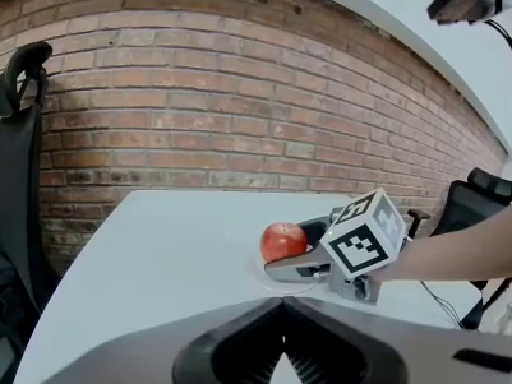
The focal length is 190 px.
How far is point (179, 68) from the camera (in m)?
0.416
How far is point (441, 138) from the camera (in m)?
0.865
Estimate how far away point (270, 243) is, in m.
0.294
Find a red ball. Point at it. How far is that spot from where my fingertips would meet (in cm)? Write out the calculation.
Where the fingertips would meet: at (295, 298), depth ~ 11.0 cm
Red ball: at (282, 239), depth ~ 28.9 cm
Forward = object depth - fingertip depth = 28.9 - 11.0 = 17.9 cm
Right of the fingertips ~ -0.7 cm
Down from the fingertips ~ -0.8 cm
Distance = sqrt(forward**2 + right**2 + down**2) = sqrt(17.9**2 + (-0.7)**2 + (-0.8)**2) = 17.9 cm
